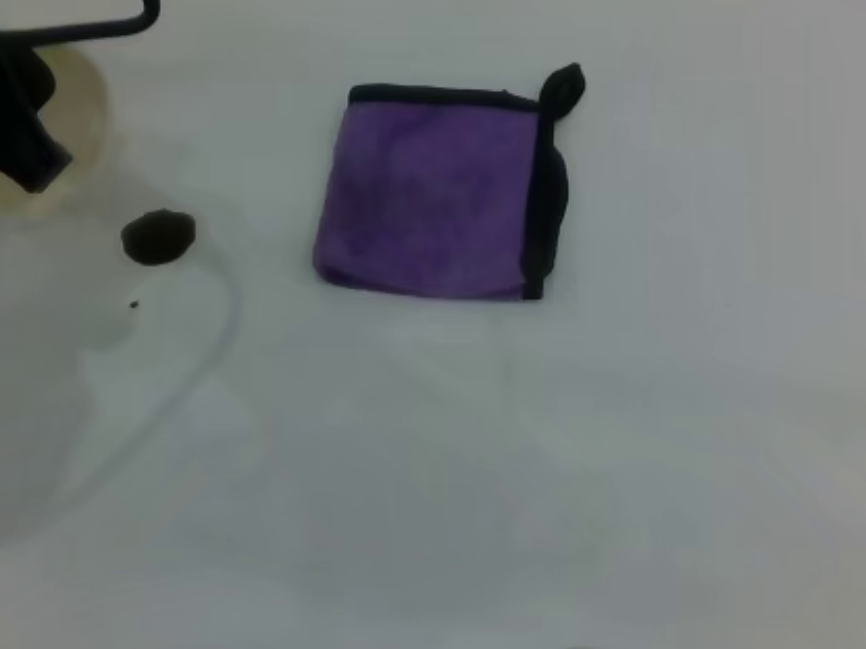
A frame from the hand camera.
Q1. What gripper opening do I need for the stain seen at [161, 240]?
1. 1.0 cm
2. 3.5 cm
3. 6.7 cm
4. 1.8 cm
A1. 2. 3.5 cm

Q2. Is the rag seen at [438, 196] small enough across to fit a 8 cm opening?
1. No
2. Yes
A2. 1. No

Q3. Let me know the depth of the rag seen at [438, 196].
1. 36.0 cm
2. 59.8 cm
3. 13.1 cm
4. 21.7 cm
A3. 2. 59.8 cm

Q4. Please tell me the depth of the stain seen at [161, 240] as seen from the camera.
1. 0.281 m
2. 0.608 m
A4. 2. 0.608 m

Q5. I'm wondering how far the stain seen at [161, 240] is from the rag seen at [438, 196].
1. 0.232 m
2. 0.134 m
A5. 2. 0.134 m

